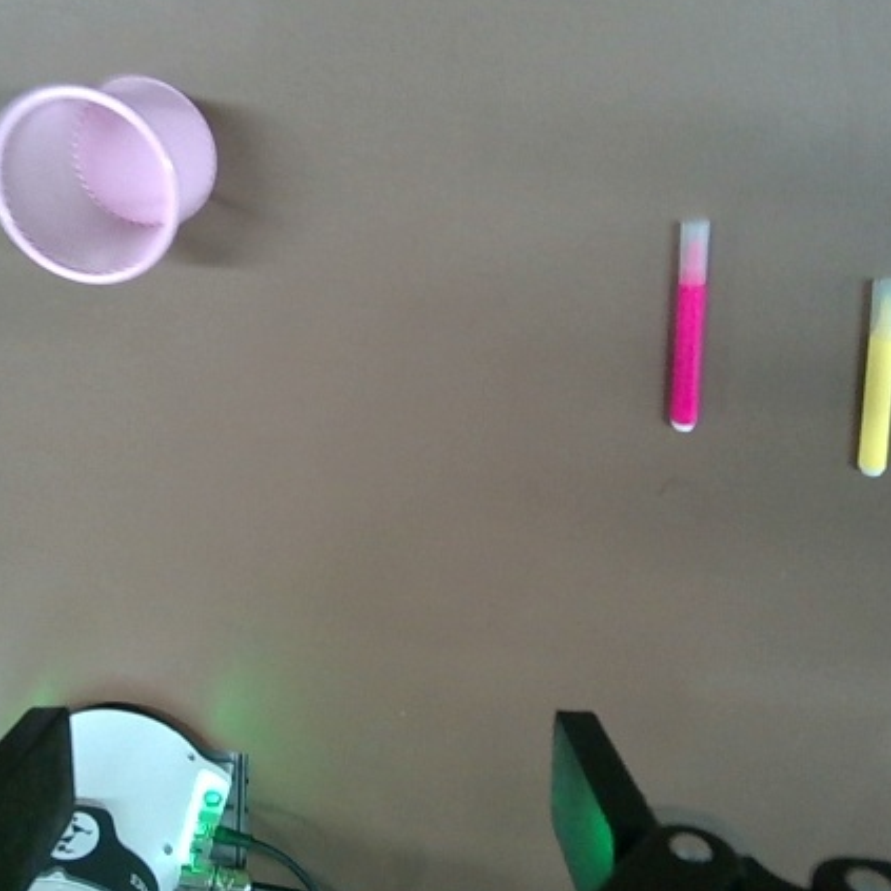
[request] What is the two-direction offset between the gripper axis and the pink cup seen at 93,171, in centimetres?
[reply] It's 14.3 cm left and 19.5 cm up in the gripper's frame.
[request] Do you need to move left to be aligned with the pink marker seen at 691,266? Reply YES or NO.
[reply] NO
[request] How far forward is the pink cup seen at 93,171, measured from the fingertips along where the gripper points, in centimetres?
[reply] Approximately 31.3 cm.
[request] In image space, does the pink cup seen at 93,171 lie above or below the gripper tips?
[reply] The pink cup seen at 93,171 appears above the gripper tips in the frame.
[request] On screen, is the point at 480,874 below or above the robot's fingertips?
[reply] In the 2D image, the point at 480,874 is below the robot's fingertips.
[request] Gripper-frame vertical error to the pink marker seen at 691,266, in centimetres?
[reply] It's 14.3 cm up in the gripper's frame.
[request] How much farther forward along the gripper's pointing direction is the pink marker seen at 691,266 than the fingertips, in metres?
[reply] Around 0.319 m forward.
